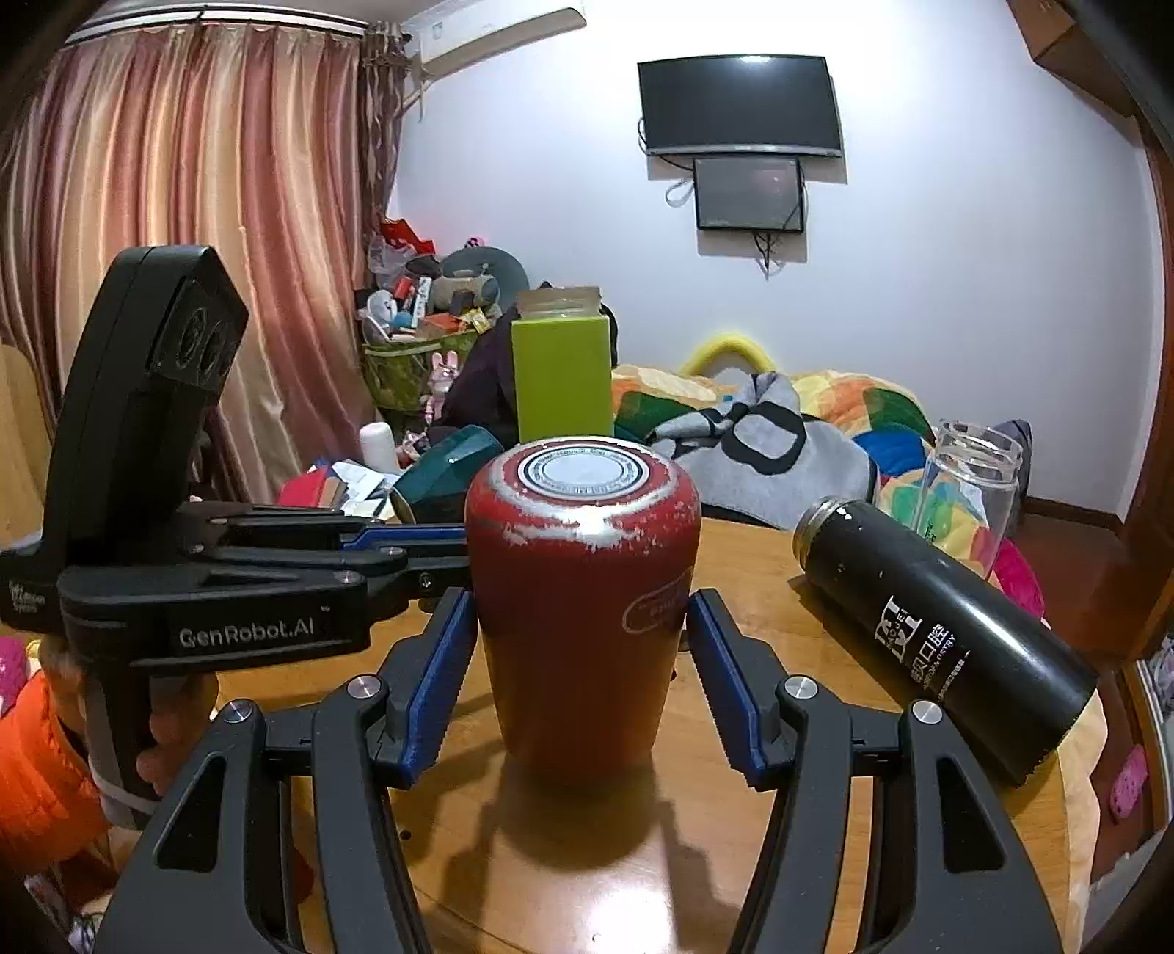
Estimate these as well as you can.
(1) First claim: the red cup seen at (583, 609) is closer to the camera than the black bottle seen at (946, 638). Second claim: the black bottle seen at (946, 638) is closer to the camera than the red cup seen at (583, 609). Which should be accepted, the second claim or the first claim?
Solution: the first claim
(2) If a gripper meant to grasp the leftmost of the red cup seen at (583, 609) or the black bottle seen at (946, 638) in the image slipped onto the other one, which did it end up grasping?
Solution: the black bottle
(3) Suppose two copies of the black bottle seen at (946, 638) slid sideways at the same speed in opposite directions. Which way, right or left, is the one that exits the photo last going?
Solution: left
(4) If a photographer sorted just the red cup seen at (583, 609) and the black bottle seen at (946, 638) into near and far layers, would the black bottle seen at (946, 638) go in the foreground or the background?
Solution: the background
